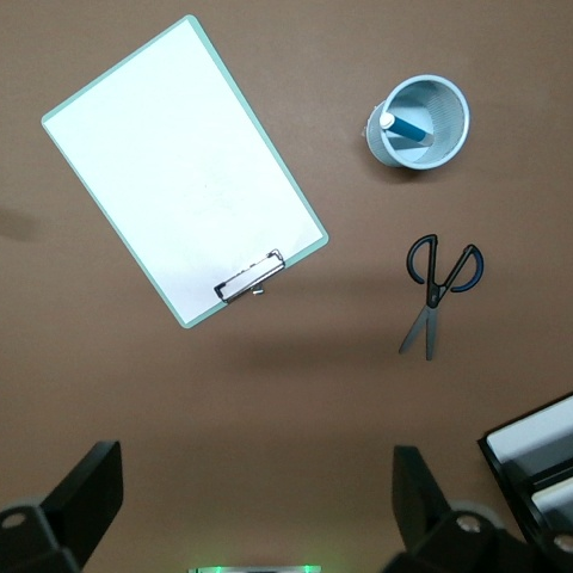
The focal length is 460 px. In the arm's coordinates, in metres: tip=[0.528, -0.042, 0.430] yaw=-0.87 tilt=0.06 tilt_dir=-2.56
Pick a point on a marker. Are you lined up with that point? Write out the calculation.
Marker: at (406, 129)
Where the gripper would land: (282, 276)
Error right in the picture ≈ 0.133 m
Error up in the picture ≈ 0.167 m
Picture right, in the arm's axes = (cos(yaw), sin(yaw)) = (cos(-0.87), sin(-0.87)) = (0.645, -0.764)
Picture up, in the arm's axes = (-sin(yaw), cos(yaw)) = (0.764, 0.645)
Move = error right × picture right + error up × picture up = 0.133 × (0.645, -0.764) + 0.167 × (0.764, 0.645) = (0.213, 0.006) m
Target = tip + move = (0.528, -0.042) + (0.213, 0.006) = (0.741, -0.036) m
Length of the move = √(0.213² + 0.006²) = 0.213 m
Lined up (within 0.02 m)? 0.213 ≥ 0.02, so no
